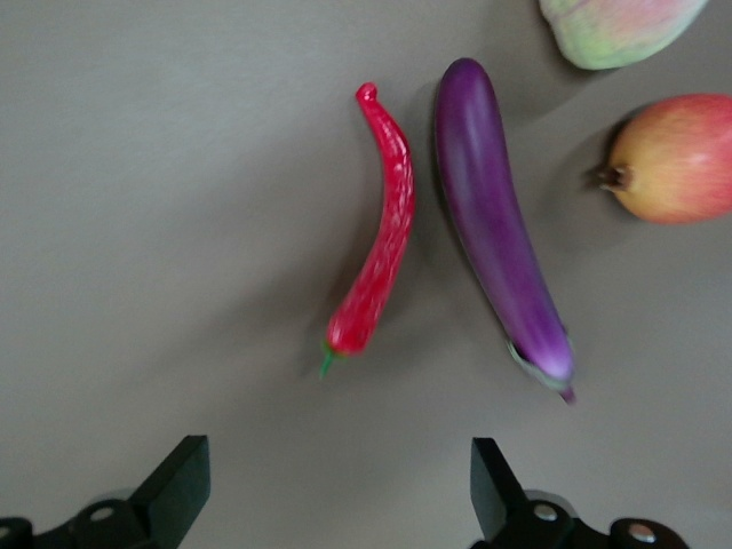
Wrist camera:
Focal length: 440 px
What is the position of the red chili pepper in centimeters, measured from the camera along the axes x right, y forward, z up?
(-1.1, 27.3, -2.8)

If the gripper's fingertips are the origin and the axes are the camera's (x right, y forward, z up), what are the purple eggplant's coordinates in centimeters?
(6.7, 7.5, 12.3)

